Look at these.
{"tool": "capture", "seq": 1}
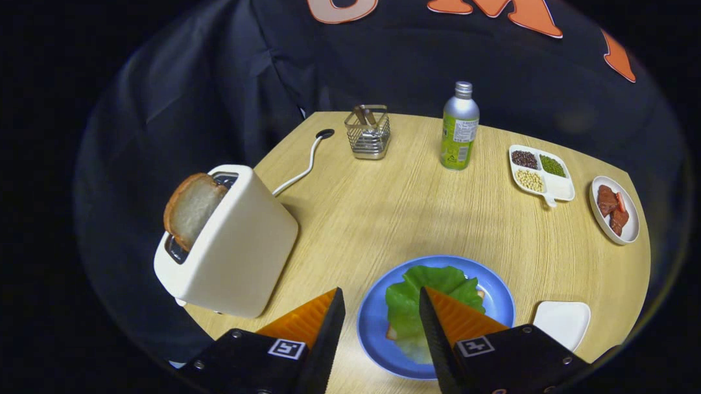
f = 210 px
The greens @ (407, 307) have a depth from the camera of 8.8 inches.
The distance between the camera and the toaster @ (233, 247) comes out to 8.9 inches.
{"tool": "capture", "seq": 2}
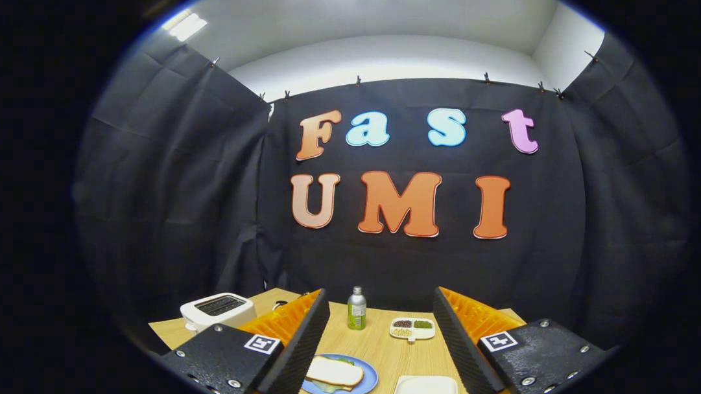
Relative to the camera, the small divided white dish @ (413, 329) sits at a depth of 22.9 inches.
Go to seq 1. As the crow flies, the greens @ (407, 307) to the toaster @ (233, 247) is 9.1 inches.
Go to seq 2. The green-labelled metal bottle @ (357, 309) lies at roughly 24.4 inches from the camera.
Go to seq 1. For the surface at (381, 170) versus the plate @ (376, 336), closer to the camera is the plate @ (376, 336).
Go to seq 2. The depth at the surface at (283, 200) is 48.4 inches.
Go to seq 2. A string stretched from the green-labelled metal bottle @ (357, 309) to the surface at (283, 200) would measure 33.2 inches.
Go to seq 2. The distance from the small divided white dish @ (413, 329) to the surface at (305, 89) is 75.2 inches.
